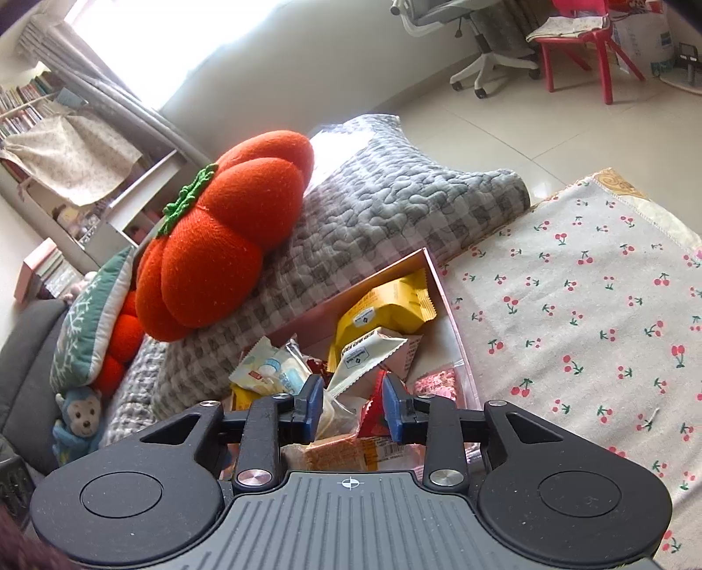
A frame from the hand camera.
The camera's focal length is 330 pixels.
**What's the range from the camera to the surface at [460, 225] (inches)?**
12.8

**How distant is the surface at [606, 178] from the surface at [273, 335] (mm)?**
429

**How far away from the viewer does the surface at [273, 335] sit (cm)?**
37.2

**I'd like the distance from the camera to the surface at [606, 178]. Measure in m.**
0.264

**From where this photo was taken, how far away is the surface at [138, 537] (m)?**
0.034

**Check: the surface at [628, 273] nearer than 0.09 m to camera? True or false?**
False.

